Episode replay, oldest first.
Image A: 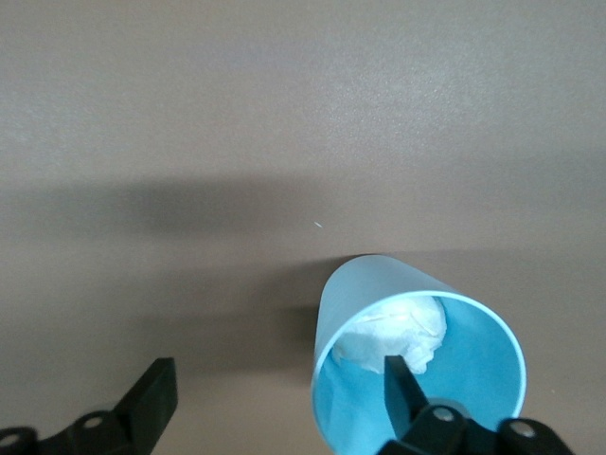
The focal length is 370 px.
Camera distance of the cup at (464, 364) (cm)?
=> 15.7 cm
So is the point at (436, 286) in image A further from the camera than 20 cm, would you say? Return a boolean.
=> false
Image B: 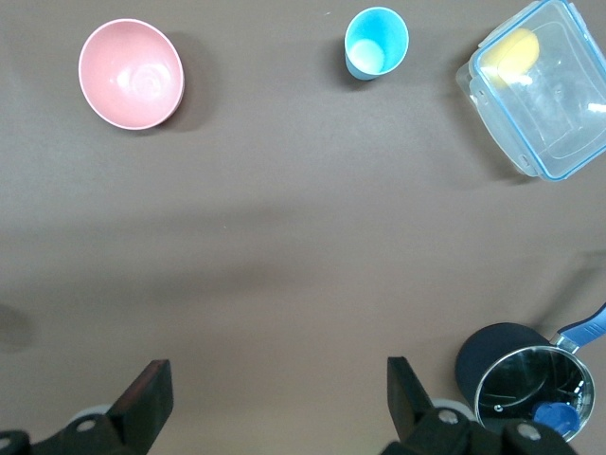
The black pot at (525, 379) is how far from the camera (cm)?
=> 57.1 cm
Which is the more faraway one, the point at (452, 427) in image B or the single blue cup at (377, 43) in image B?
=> the single blue cup at (377, 43) in image B
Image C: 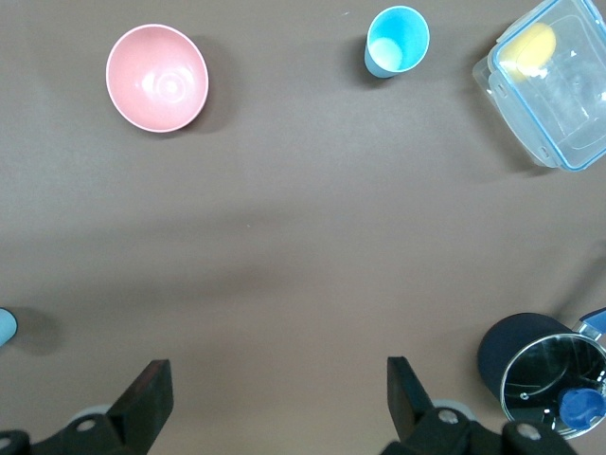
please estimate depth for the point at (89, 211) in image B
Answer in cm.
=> 55.0 cm
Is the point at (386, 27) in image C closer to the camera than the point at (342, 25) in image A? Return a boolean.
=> false
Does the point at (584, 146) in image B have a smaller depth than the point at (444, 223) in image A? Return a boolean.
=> false
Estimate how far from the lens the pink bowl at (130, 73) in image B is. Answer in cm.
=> 50.3 cm
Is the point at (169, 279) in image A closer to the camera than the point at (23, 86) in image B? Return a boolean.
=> true
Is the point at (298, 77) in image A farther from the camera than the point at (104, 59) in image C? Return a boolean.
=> false
